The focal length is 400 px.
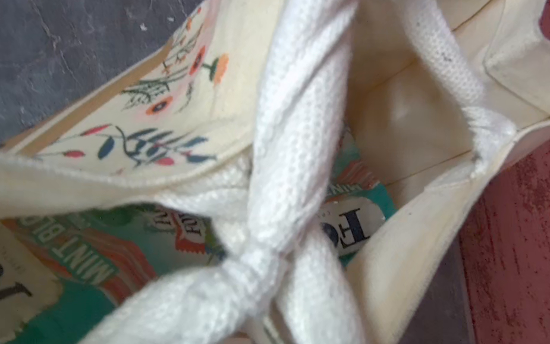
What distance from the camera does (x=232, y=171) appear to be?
9.1 centimetres

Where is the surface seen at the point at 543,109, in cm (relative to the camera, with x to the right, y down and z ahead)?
(12.7, -2.8, 17.1)

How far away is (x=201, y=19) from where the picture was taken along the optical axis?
0.604 feet

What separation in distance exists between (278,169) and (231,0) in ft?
0.317

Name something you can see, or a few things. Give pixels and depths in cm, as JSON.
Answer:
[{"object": "knot", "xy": [271, 258], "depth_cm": 7.9}]

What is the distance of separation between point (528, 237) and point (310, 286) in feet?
1.522

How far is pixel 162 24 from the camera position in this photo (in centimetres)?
41.9

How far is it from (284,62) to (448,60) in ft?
0.262

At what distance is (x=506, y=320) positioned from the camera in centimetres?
45.7

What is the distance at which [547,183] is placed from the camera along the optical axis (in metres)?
0.421

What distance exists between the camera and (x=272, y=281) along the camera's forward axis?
7.9cm

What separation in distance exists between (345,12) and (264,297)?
0.190 feet

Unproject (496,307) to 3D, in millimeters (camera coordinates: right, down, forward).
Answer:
(284, 162, 472)

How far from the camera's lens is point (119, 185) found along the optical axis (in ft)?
0.265

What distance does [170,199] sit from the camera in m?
0.087
